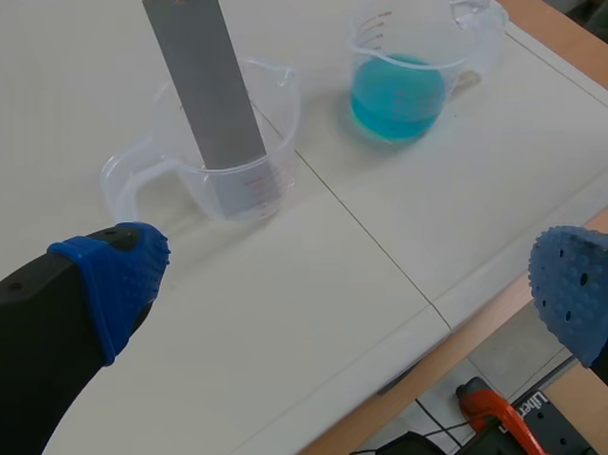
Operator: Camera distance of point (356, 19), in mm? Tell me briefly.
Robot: The z-distance from the camera to point (356, 19) is 343 millimeters.
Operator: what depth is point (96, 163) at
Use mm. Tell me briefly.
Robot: Measured from the camera, point (96, 163) is 375 millimeters away.
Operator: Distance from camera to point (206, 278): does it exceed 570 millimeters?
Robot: Nope
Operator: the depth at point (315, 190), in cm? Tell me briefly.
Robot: Point (315, 190) is at a depth of 36.2 centimeters.
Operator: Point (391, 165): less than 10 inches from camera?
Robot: Nope
